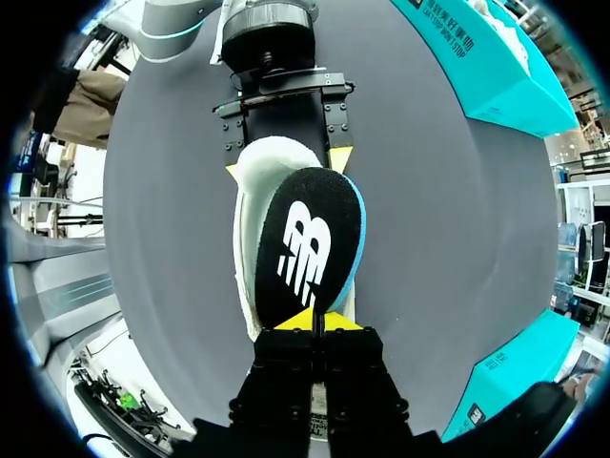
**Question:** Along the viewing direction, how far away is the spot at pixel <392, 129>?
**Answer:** 201 millimeters

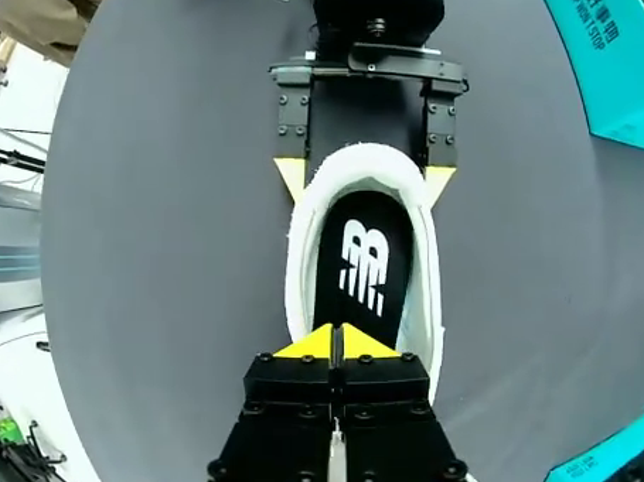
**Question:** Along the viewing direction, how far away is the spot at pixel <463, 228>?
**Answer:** 218 millimeters

